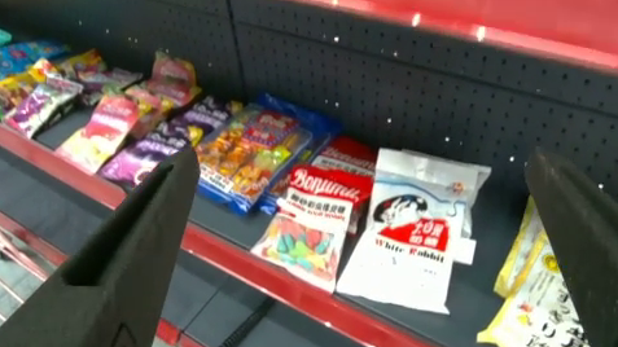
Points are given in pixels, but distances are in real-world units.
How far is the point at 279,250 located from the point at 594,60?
45.3 centimetres

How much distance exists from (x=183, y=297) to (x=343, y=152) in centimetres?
54.6

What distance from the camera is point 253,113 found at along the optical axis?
0.758 meters

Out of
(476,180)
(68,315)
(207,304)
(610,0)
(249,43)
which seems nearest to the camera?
(68,315)

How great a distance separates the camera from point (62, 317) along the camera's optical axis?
7.3cm

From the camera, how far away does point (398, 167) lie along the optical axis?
615mm

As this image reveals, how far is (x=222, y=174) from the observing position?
660mm

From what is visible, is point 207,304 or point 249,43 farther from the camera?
point 207,304

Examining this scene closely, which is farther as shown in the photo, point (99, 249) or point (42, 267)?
point (42, 267)

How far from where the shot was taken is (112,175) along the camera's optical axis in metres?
0.710

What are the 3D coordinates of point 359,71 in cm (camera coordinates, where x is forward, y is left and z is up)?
(67.0, -8.2, 15.9)

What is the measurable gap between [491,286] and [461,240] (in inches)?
2.70

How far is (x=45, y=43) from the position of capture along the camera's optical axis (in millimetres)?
1061

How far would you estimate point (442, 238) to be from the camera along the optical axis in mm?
539

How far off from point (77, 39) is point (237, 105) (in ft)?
1.744

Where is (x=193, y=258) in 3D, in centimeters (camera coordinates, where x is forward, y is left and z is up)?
(104.9, 27.6, -20.8)

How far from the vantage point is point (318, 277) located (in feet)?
1.814

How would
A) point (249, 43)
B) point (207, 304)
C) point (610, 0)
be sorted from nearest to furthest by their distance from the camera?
point (610, 0) < point (249, 43) < point (207, 304)

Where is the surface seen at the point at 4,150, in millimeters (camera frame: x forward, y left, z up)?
(1351, 928, 69)

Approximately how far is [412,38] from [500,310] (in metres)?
0.371

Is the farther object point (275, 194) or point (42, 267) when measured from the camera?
point (42, 267)

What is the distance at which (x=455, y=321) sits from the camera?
50.6cm

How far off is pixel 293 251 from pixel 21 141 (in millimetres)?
586
